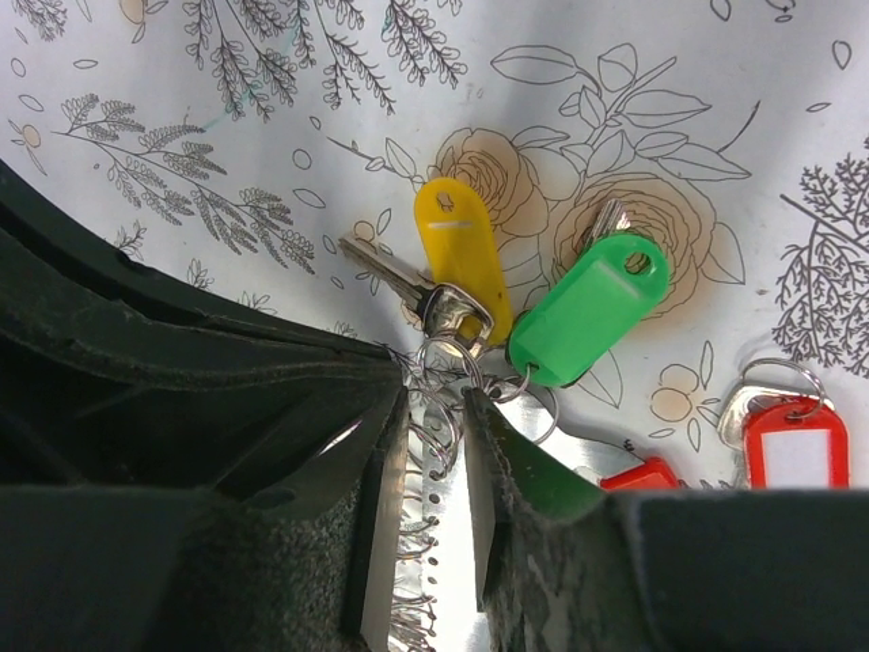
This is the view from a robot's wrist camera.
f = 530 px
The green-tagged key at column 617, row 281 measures 2.0cm across.
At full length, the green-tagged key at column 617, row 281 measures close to 4.5cm.
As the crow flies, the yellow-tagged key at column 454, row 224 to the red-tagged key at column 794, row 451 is 10.3cm.
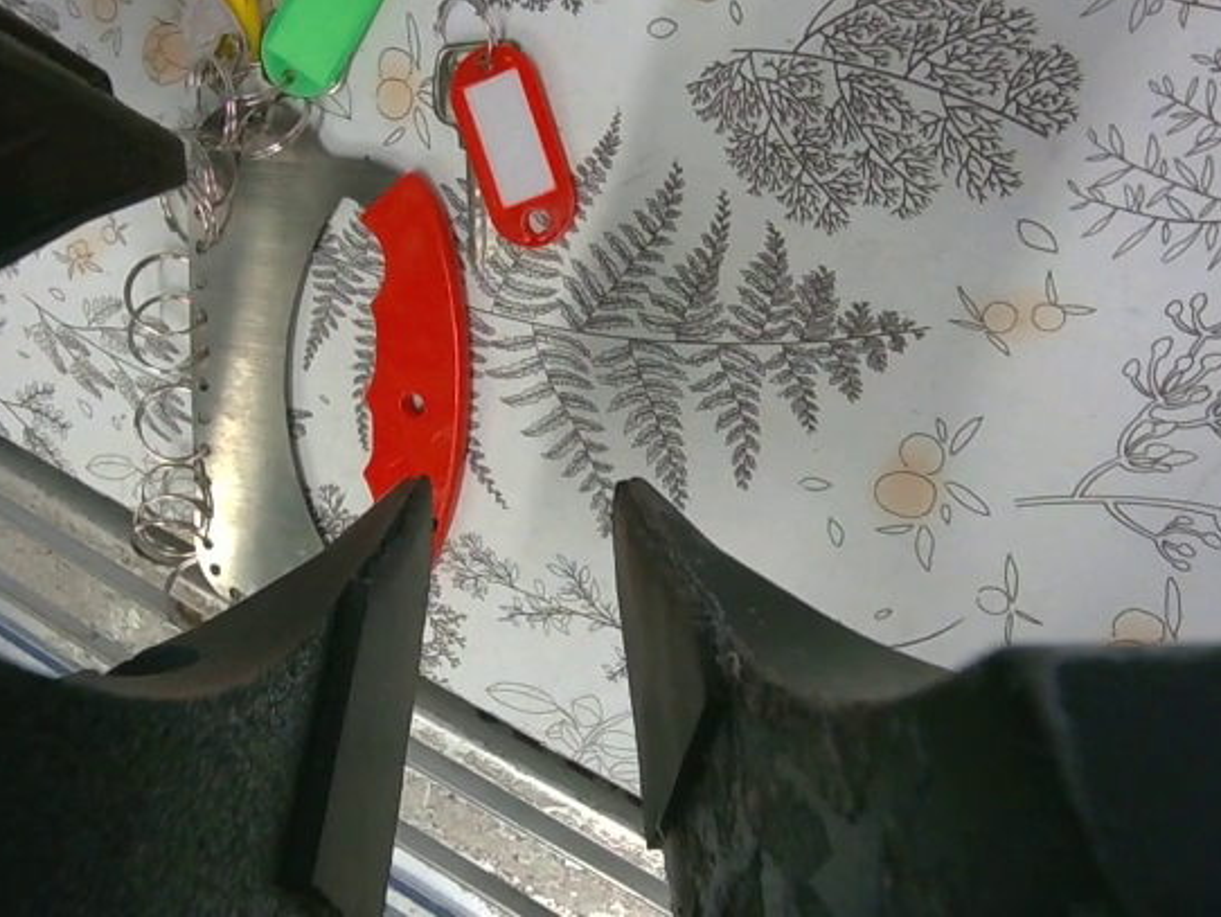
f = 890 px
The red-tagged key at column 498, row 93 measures 2.2cm across.
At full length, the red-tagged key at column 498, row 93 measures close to 4.8cm.
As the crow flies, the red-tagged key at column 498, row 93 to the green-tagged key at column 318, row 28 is 5.1cm.
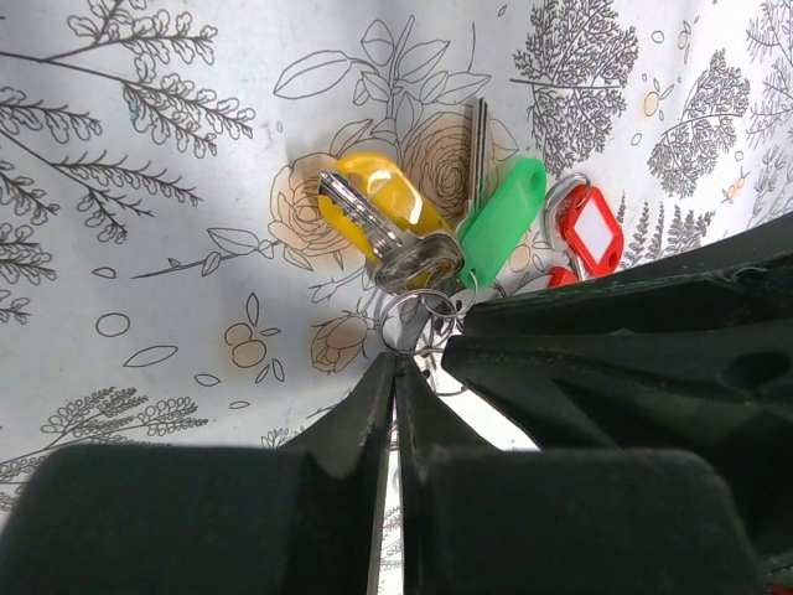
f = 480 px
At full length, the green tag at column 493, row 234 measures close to 4.6cm.
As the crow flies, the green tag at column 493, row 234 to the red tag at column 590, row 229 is 5.4cm.
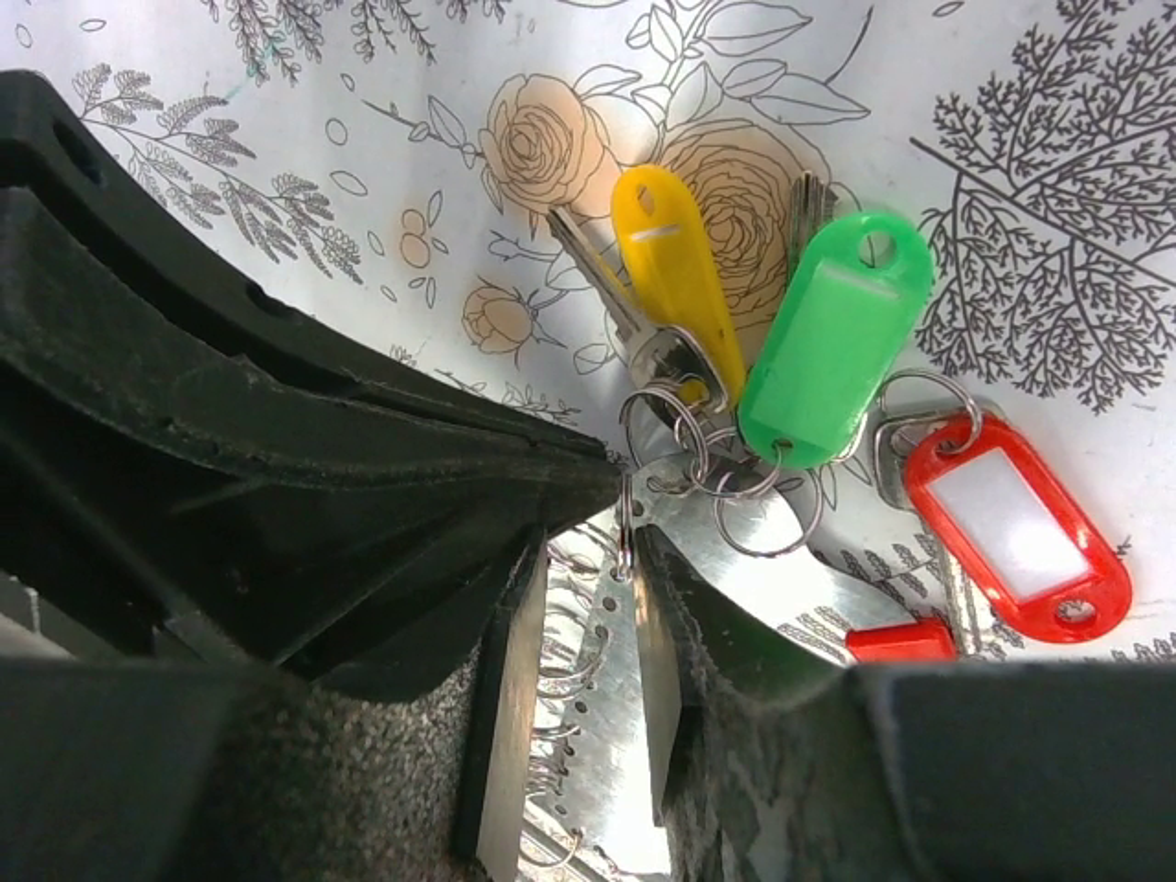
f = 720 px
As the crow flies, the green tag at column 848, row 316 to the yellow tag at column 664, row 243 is 3.5cm.
